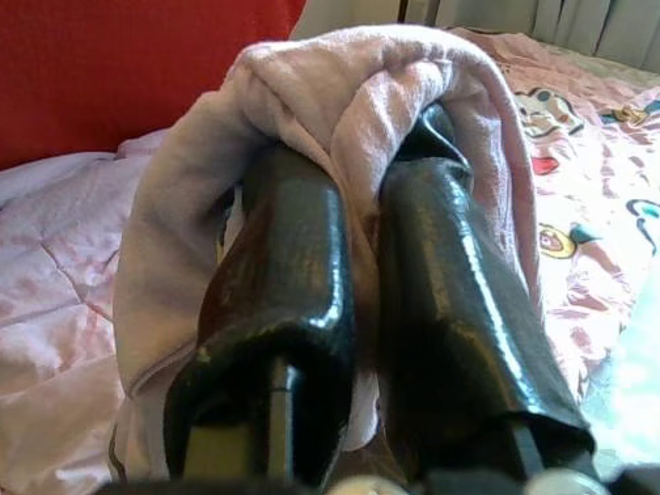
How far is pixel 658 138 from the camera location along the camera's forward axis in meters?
0.954

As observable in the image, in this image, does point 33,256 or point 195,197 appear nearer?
point 195,197

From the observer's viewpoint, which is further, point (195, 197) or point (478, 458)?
point (195, 197)

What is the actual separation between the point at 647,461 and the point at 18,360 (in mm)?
587

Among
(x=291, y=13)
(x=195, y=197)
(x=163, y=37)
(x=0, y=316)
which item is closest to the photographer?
(x=195, y=197)

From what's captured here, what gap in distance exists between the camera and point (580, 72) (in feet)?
3.927

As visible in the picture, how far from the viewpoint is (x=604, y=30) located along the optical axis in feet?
4.429

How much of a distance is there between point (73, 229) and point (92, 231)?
0.061 feet

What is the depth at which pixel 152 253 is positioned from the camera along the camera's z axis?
0.105 meters

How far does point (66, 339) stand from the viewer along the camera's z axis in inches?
19.23

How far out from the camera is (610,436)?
1.656 ft

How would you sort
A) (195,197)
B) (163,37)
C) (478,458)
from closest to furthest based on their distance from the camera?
(478,458)
(195,197)
(163,37)

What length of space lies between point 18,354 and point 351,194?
0.507 m

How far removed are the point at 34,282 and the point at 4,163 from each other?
0.202 metres

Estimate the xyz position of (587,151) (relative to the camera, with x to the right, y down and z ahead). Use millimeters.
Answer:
(456, -171, 913)

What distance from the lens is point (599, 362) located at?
56.8cm

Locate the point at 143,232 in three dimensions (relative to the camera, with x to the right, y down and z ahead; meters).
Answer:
(-0.037, -0.003, 0.103)

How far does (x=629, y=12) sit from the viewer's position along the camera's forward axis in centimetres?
129.2

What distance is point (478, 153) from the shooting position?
0.101 metres

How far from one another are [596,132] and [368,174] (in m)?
1.052

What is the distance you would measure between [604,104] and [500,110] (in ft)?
3.772

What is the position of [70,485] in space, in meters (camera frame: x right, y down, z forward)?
(-0.214, 0.195, 0.432)
